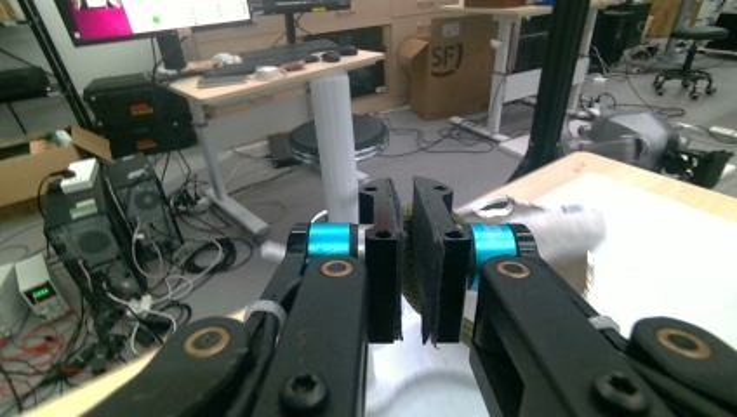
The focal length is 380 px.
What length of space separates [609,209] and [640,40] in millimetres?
4162

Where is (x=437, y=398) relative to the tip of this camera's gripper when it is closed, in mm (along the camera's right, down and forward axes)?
(47, 151, 200)

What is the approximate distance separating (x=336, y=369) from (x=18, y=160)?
7.955 feet

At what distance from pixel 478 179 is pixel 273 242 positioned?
1.098m

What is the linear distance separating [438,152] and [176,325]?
1.684 meters

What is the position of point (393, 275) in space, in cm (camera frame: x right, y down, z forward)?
(0.6, 1.5, 8.4)

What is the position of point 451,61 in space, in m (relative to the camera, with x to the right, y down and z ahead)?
(0.561, -1.005, 2.570)

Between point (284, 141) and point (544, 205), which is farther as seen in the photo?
point (284, 141)

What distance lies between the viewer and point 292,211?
5.947 ft

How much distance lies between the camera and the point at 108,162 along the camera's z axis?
157.9cm

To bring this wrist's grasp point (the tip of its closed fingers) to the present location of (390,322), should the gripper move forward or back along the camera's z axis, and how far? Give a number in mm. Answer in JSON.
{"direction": "back", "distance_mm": 27}

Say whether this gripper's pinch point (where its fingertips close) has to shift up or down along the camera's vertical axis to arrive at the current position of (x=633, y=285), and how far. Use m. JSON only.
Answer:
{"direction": "down", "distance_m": 0.077}

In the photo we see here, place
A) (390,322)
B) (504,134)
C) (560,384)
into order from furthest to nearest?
1. (504,134)
2. (390,322)
3. (560,384)

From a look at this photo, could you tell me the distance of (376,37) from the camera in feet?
8.810

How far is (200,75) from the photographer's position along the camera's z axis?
1459 mm

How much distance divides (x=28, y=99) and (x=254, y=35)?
4.562 feet

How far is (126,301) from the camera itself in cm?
130.2

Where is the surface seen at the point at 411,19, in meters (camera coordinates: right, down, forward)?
(0.308, -1.380, 2.745)

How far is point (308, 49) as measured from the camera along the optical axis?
1.629 meters

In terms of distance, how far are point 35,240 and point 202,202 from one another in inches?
28.80

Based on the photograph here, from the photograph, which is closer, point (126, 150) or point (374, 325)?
point (374, 325)

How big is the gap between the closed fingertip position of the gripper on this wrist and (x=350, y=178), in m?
0.106

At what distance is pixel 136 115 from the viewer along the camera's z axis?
7.697ft

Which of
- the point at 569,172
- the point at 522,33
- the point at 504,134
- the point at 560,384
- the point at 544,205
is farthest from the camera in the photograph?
the point at 504,134

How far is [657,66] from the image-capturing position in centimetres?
337.4

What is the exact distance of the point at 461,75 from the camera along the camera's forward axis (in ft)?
8.674

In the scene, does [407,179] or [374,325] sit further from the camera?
[407,179]
